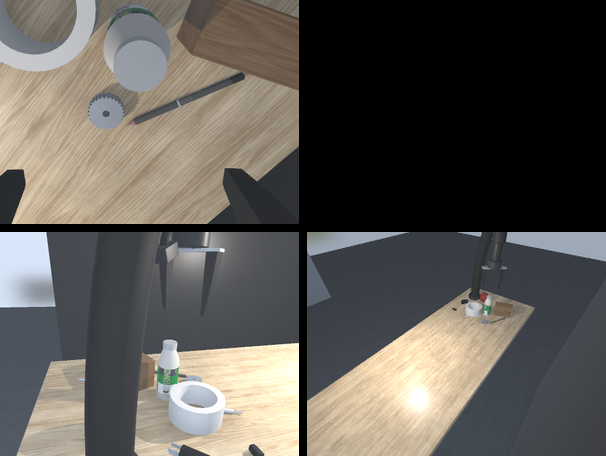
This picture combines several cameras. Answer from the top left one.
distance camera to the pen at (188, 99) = 31.0cm
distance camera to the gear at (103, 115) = 30.5cm
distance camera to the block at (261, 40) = 22.3cm
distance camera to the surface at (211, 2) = 21.7cm
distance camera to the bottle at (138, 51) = 15.9cm
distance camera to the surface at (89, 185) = 35.7cm
